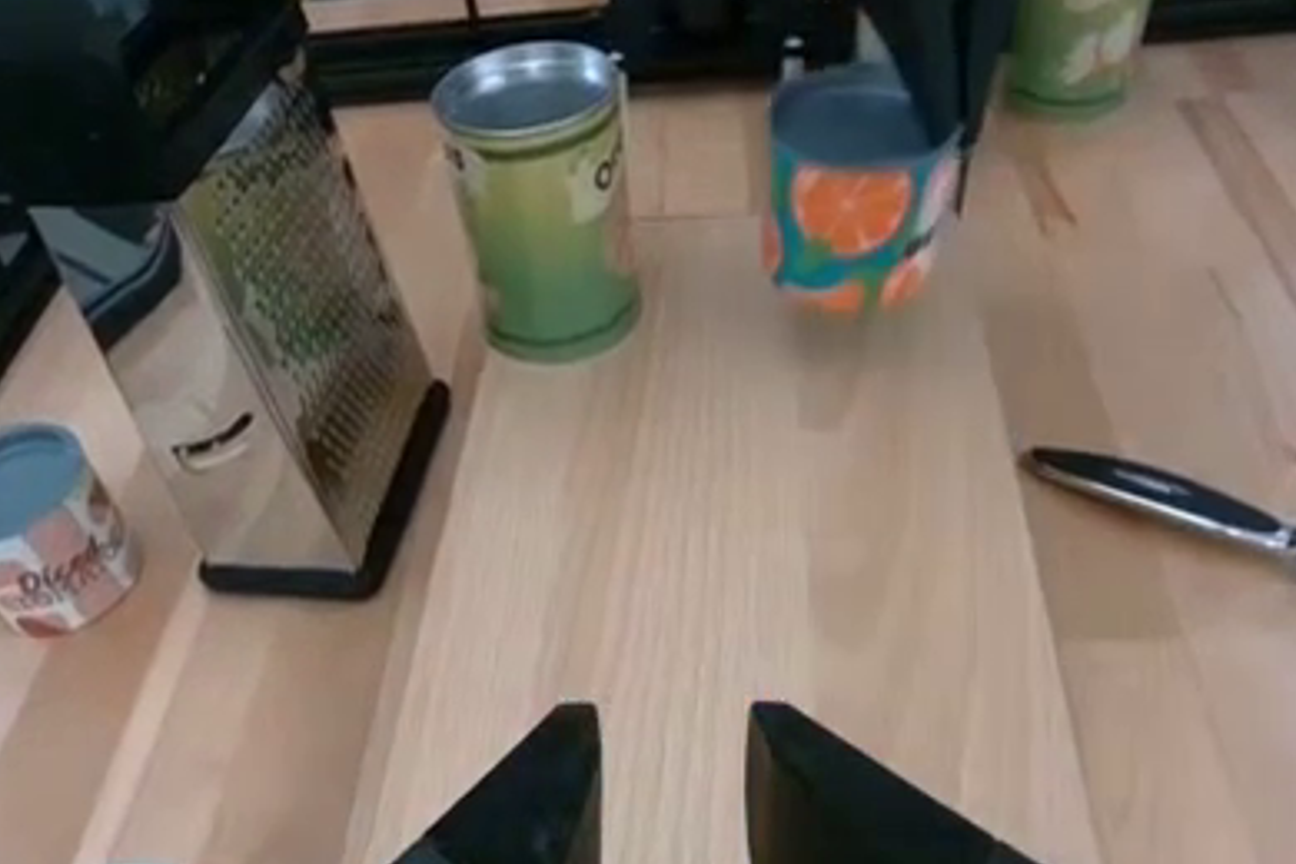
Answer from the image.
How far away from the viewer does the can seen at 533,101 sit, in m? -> The distance between the lens and the can seen at 533,101 is 0.385m.
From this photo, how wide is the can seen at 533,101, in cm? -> The true width of the can seen at 533,101 is 6.3cm.
